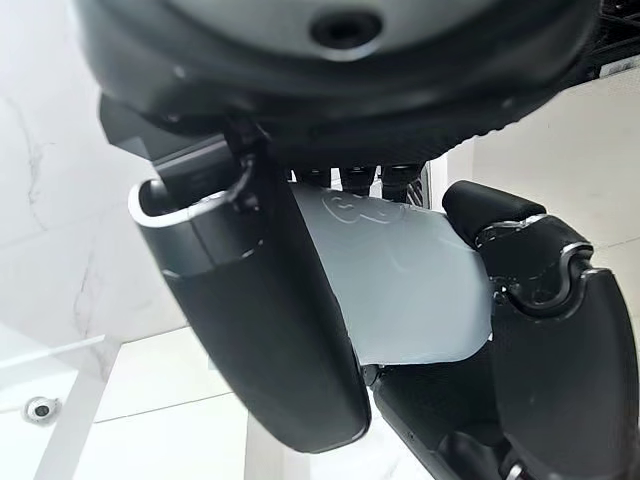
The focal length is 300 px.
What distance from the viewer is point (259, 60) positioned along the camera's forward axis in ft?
0.15

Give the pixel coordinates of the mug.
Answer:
[401,289]

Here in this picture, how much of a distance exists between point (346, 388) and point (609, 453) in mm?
86

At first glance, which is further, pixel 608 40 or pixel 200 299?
pixel 608 40

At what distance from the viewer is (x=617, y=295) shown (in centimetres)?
9.0

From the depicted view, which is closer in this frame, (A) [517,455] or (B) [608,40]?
(A) [517,455]

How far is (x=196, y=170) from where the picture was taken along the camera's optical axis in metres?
0.06

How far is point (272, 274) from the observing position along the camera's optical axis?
0.07 metres

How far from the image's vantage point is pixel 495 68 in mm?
48

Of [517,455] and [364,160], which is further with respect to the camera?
[517,455]

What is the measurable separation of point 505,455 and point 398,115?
0.467ft

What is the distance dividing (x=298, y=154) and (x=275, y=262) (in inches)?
1.06

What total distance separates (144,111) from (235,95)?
17mm

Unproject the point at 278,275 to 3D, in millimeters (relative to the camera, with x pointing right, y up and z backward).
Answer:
(-9, -6, -67)

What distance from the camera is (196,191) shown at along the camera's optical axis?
0.06 metres

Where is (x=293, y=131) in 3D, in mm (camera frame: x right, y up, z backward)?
(-5, 23, -60)

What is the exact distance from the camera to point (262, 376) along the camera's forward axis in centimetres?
7.9

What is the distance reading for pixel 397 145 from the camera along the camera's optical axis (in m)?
0.07
